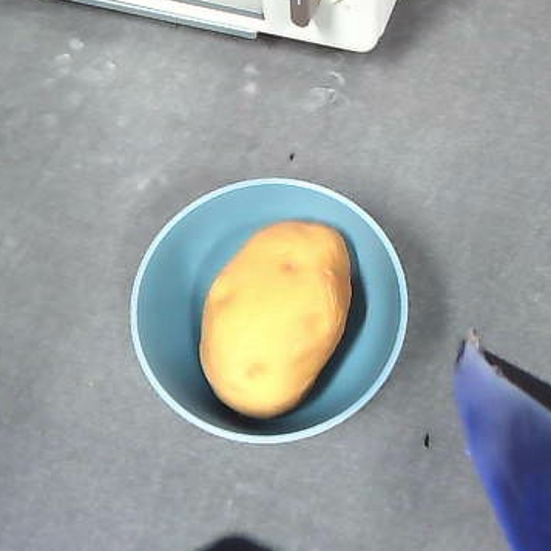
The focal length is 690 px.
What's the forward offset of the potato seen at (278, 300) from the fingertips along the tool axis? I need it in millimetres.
151mm.
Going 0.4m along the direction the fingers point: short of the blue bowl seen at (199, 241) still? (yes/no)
No.
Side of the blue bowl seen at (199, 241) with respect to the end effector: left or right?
Left.
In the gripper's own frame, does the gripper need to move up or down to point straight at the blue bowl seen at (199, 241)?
Down.
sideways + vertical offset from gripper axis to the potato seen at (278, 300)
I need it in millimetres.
24mm right, then 66mm down.
